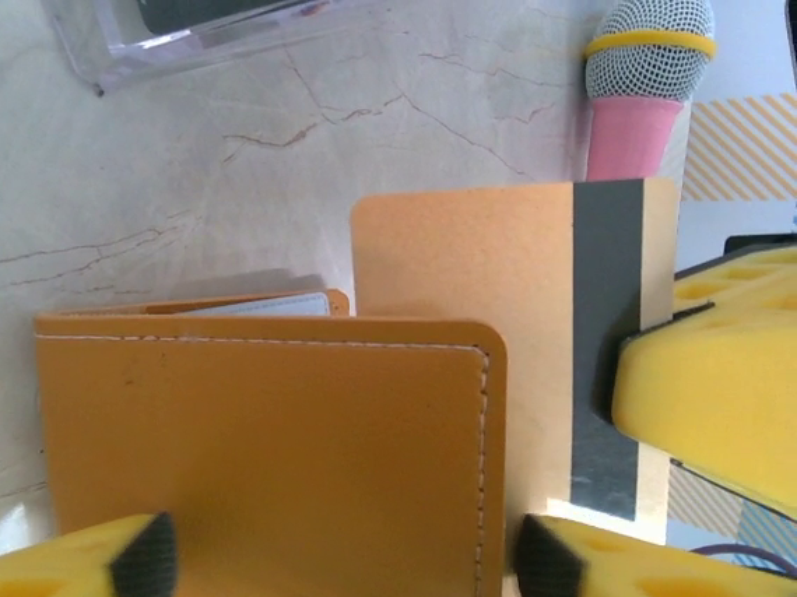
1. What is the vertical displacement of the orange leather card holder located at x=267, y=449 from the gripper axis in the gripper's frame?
Jog 2.2 cm up.
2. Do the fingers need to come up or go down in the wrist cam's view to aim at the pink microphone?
It's up.
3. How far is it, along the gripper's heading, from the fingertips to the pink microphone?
19.3 cm in the pointing direction.
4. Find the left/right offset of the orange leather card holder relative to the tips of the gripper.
For the orange leather card holder: 1.2 cm to the left.
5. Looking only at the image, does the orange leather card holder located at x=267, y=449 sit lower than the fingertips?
No.
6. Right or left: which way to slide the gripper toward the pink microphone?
Right!
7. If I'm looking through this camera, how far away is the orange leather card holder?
About 8.1 cm from the camera.
